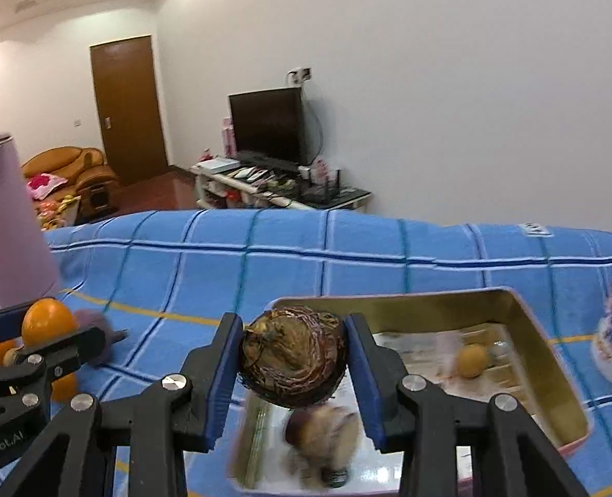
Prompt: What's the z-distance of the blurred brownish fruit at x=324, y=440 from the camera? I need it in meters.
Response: Roughly 0.14 meters

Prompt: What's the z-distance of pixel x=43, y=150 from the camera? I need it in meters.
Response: Roughly 2.93 meters

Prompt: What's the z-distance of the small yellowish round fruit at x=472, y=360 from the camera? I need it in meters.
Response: Roughly 0.20 meters

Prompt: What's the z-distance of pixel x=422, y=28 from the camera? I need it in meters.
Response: Roughly 1.01 meters

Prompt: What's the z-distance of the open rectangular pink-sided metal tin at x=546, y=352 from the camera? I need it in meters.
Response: Roughly 0.16 meters

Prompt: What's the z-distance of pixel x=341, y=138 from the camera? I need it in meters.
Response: Roughly 1.61 meters

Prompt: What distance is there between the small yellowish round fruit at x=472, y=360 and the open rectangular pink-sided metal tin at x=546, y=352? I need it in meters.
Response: Roughly 0.06 meters

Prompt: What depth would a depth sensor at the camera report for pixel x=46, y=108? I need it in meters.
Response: Roughly 2.77 meters

